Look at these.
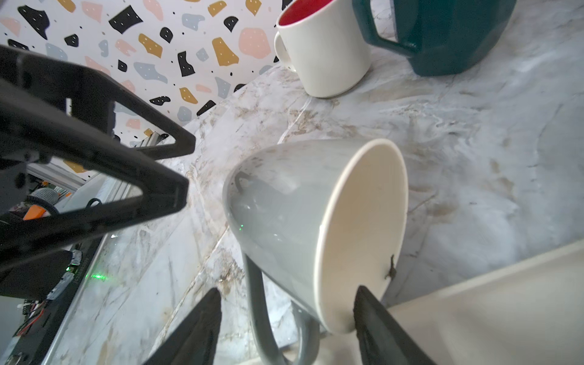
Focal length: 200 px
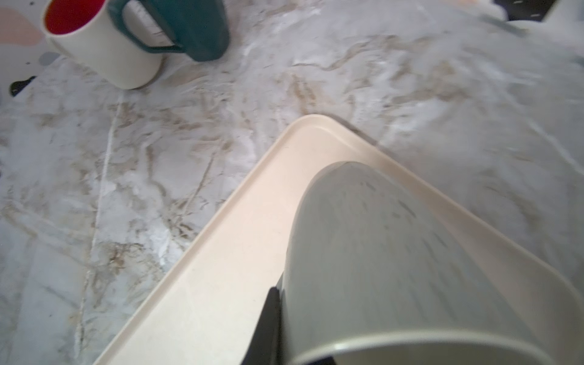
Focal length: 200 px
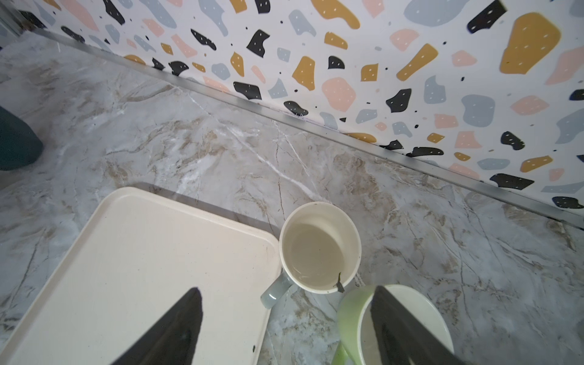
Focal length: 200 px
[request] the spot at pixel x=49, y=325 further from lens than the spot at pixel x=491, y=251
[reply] Nope.
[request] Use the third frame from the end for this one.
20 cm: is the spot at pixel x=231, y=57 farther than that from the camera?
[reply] Yep.
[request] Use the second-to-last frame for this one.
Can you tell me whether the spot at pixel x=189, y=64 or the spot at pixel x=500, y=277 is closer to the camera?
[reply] The spot at pixel x=500, y=277.
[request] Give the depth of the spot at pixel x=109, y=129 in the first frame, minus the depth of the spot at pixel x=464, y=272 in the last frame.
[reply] -15.1 cm.
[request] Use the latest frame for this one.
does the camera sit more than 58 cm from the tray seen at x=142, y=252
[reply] Nope.
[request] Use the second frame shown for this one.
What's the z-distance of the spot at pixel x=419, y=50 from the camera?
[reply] 22.9 cm.
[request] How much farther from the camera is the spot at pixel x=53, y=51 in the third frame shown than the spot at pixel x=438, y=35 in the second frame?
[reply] 17.8 cm.
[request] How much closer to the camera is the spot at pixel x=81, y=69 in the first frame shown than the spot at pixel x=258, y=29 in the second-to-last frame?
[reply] 14.8 cm.
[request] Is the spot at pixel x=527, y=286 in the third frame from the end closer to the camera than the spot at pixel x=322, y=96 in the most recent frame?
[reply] Yep.
